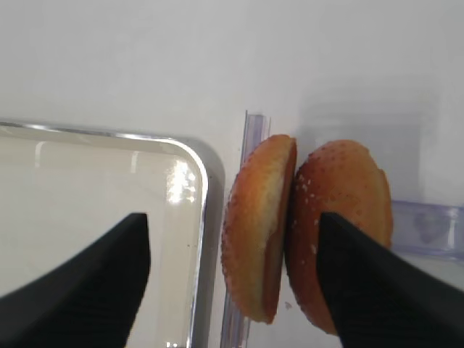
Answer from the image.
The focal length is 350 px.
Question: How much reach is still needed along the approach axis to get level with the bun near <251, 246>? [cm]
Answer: 1.4

